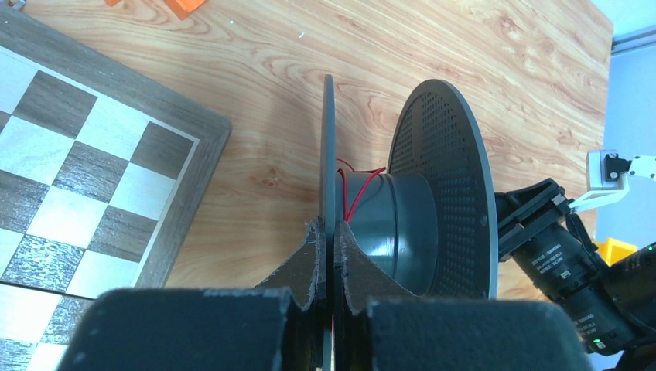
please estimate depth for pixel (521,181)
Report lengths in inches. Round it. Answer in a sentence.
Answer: The distance from the camera to pixel (521,181) is 20 inches.
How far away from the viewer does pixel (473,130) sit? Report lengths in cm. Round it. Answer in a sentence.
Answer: Pixel (473,130) sits 15 centimeters from the camera.
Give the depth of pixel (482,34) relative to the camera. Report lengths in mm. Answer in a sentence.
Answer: Pixel (482,34) lies at roughly 450 millimeters from the camera.
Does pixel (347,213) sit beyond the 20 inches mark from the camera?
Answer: Nope.
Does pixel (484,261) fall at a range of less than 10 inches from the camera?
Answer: Yep.
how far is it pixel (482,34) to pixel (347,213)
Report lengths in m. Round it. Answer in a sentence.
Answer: A straight line from pixel (482,34) to pixel (347,213) would be 0.40 meters long.
